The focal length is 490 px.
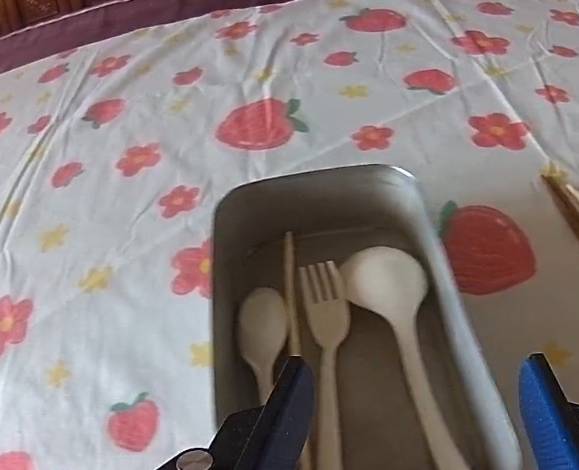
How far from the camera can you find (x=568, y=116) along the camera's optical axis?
392 millimetres

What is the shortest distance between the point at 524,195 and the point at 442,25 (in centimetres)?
31.1

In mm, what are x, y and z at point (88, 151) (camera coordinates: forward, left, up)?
(454, 203, 80)

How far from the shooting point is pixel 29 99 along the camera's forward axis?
57.2 cm

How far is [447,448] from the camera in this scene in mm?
216

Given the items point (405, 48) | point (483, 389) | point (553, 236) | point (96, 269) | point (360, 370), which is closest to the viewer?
point (483, 389)

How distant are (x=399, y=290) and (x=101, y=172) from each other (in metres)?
0.299

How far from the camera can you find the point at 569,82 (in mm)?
433

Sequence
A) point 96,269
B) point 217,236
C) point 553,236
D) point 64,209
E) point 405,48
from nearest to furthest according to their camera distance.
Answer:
point 217,236 < point 553,236 < point 96,269 < point 64,209 < point 405,48

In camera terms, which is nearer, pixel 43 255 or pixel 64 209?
pixel 43 255

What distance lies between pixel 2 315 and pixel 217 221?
20.3 centimetres

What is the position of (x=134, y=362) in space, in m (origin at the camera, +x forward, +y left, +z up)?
(0.289, 0.100, -0.076)

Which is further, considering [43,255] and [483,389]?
[43,255]

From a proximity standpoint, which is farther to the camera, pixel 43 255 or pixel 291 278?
pixel 43 255

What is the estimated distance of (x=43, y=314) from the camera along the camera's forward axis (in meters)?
0.327

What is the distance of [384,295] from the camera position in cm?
26.4

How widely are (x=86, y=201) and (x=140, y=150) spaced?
7.2 cm

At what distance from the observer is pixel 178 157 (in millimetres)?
422

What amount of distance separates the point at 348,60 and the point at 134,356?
365mm

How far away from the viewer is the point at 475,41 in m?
0.506

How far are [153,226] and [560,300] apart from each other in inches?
11.48

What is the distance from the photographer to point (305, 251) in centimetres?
32.3

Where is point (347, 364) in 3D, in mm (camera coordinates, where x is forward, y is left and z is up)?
(263, -30, -71)
